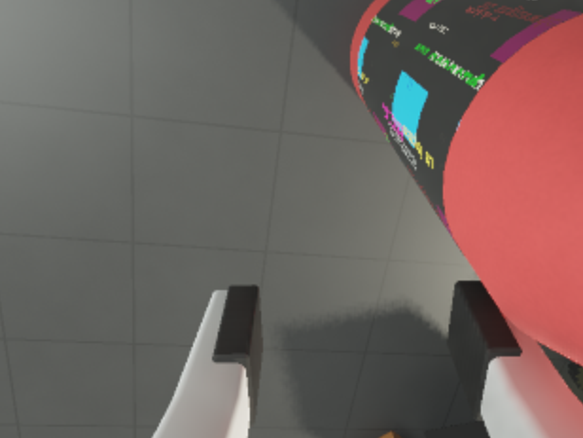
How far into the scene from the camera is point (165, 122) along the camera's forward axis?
173mm

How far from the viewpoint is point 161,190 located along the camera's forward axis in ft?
0.611

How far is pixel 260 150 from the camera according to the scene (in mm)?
180

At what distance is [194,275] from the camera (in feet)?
0.679

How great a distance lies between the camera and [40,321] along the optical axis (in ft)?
0.703

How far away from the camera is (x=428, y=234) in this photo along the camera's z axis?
203 millimetres

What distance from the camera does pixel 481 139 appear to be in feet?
0.223

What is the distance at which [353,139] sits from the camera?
0.589 feet
